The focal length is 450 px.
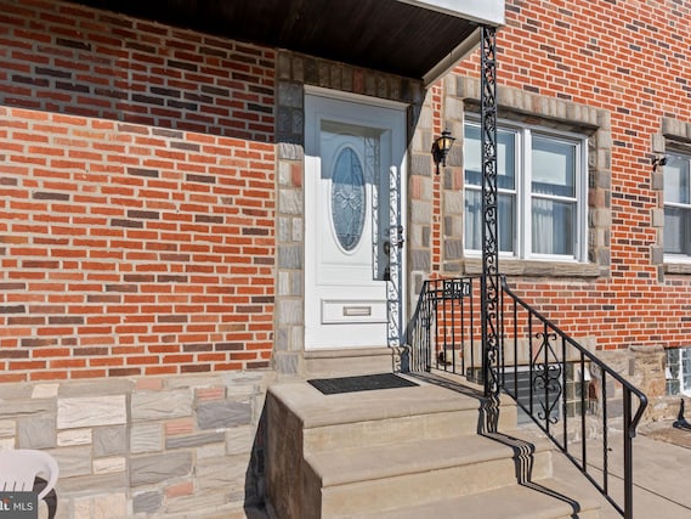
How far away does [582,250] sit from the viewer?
4717 millimetres

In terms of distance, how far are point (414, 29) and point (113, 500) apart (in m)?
3.81

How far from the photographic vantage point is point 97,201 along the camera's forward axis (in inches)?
117

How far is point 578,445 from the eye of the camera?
435 centimetres

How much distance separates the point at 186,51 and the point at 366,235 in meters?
1.97

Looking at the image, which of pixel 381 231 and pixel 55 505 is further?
pixel 381 231

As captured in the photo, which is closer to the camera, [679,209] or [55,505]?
[55,505]

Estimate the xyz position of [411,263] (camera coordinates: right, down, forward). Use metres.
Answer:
(0.57, 0.03, 3.86)

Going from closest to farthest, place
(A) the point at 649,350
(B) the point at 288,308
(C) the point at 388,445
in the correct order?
(C) the point at 388,445 → (B) the point at 288,308 → (A) the point at 649,350

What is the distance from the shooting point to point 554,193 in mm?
4703

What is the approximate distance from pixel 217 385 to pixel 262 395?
333mm

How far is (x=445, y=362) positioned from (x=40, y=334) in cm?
298

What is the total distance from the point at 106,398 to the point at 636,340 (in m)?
5.16

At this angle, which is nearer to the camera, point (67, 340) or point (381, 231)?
point (67, 340)

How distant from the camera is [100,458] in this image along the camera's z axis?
284cm

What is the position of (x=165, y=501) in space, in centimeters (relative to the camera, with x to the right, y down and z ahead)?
(-120, 161, 297)

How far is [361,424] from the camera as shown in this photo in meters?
2.68

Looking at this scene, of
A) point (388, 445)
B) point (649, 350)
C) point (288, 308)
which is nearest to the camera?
point (388, 445)

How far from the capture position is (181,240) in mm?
3162

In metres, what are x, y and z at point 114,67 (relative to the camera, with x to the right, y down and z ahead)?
(-1.58, -1.31, 3.04)

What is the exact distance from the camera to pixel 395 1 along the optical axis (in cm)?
298

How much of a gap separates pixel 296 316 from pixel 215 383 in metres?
0.76

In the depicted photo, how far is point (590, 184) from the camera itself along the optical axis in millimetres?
4749
